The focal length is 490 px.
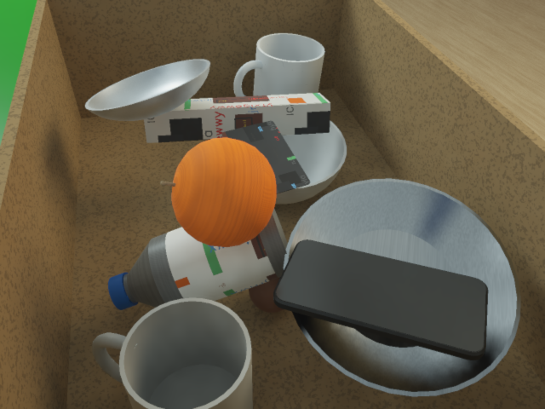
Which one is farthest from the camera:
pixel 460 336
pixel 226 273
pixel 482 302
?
pixel 226 273

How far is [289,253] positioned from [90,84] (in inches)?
17.02

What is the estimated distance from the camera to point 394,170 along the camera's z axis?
0.610 metres

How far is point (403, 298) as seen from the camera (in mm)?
341

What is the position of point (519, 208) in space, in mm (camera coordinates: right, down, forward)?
(203, 3, 401)

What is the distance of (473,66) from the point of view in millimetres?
2212

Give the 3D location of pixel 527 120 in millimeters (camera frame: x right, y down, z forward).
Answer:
(979, -322, 1878)

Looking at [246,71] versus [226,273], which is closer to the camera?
[226,273]

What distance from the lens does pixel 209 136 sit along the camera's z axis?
0.514 m

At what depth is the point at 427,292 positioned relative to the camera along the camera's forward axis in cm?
34.4

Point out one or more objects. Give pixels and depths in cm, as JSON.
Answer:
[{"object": "phone", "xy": [387, 297], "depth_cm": 34.2}, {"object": "mug", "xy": [182, 358], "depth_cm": 39.9}, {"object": "bowl", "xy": [148, 89], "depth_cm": 52.7}, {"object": "box", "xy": [240, 114], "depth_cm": 50.9}]

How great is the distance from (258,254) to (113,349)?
15.8 centimetres

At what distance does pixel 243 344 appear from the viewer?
34.8cm

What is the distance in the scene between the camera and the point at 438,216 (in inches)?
16.48

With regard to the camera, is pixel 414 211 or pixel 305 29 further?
pixel 305 29

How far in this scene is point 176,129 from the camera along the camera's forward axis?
1.661 ft

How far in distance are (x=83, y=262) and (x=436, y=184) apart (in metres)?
0.375

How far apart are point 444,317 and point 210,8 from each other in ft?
1.627
